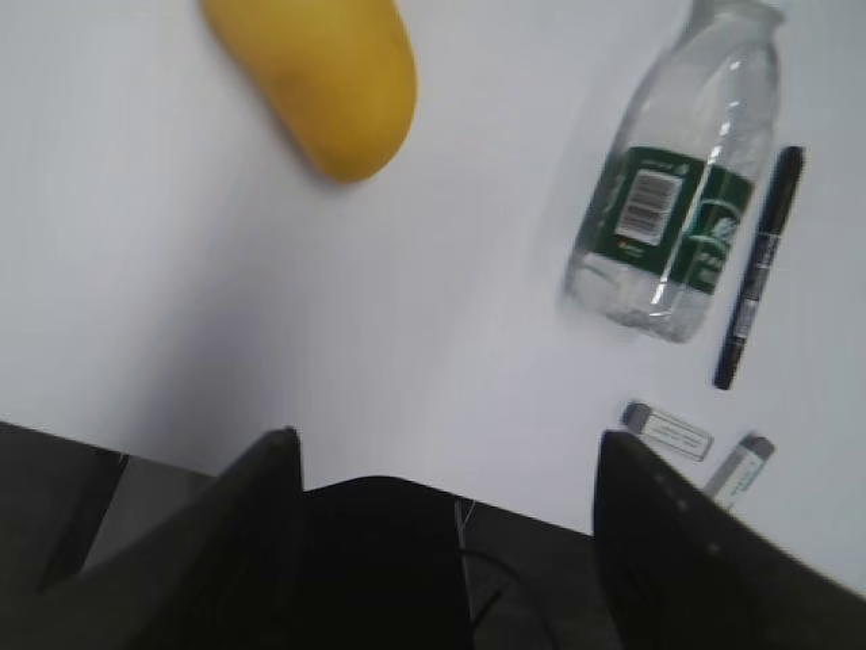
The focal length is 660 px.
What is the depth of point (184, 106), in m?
0.264
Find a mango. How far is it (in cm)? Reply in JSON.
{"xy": [332, 61], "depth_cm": 23.3}
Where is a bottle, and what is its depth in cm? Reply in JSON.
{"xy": [693, 142], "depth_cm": 28.7}
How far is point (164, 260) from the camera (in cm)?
27.4
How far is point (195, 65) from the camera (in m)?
0.263
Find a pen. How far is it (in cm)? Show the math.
Position in the image: (789, 168)
Endpoints: (724, 389), (795, 147)
Apparent size = √((795 − 724)² + (389 − 147)²) = 252 px
True size ≈ 13.6 cm
Distance from the camera = focal length × true size / apparent size = 660 × 13.6 / 252 = 35.6 cm
